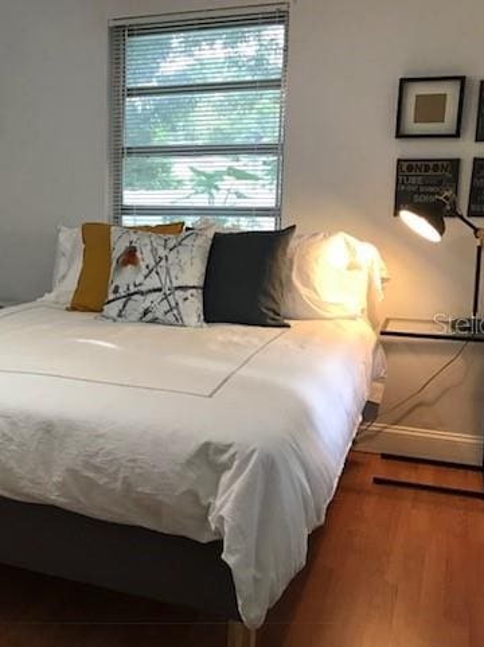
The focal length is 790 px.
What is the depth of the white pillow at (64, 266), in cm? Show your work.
Edges: (76, 226), (54, 304)
Actual span ≈ 36.9 cm
Apparent span = √((76 − 54)² + (304 − 226)²) = 81 px
Depth = focal length × actual span / apparent span = 790 × 36.9 / 81 = 359.9 cm
